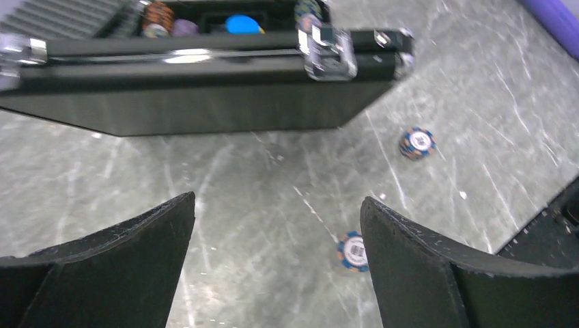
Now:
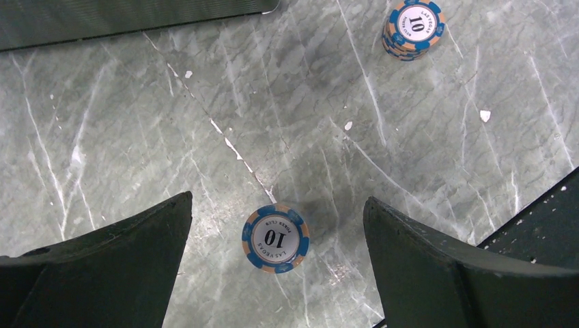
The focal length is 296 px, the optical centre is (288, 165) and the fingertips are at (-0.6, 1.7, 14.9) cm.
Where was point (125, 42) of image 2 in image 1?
[239, 135]
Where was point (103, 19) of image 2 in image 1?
[233, 121]
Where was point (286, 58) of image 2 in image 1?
[342, 153]
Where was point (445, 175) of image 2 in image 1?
[444, 230]
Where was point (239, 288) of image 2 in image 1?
[313, 303]
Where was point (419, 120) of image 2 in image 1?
[425, 195]
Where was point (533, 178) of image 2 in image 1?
[497, 234]
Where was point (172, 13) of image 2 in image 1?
[275, 121]
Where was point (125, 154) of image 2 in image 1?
[234, 205]
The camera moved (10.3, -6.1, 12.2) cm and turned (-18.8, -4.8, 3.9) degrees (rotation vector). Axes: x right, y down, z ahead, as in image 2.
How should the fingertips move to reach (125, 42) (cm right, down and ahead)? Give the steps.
Match in image 1: (239, 135)
Lens distortion: small
With the camera's turn undone = (239, 135) rotated by (18.8, 4.8, -3.9) degrees = (256, 34)
Disparity in x = 256 − 125 = 131 px
Pixels from centre = 256 − 288 = -32 px
Depth = (focal length × move right − pixels from centre × move ahead) / disparity = (296 × 10.3 − (-32) × 12.2) / 131 = (3048.8 − (-390.4)) / 131 = 3439.2 / 131 = 26.3 cm
Right of the camera ≈ -14.7 cm
Down from the camera ≈ -11.1 cm
Offset = (right, down, depth) − fingertips = (-14.7, -11.1, 26.3) − (-0.6, 1.7, 14.9) = (-14.1, -12.8, 11.4) cm
Between the fingers? no
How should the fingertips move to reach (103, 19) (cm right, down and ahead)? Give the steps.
Match in image 1: (233, 121)
Lens distortion: small
With the camera's turn undone = (233, 121) rotated by (18.8, 4.8, -3.9) degrees = (247, 18)
Disparity in x = 247 − 103 = 144 px
Pixels from centre = 247 − 288 = -41 px
Depth = (focal length × move right − pixels from centre × move ahead) / disparity = (296 × 10.3 − (-41) × 12.2) / 144 = (3048.8 − (-500.2)) / 144 = 3549 / 144 = 24.6 cm
Right of the camera ≈ -15.6 cm
Down from the camera ≈ -12.3 cm
Offset = (right, down, depth) − fingertips = (-15.6, -12.3, 24.6) − (-0.6, 1.7, 14.9) = (-15.0, -14.0, 9.7) cm
Between the fingers? no
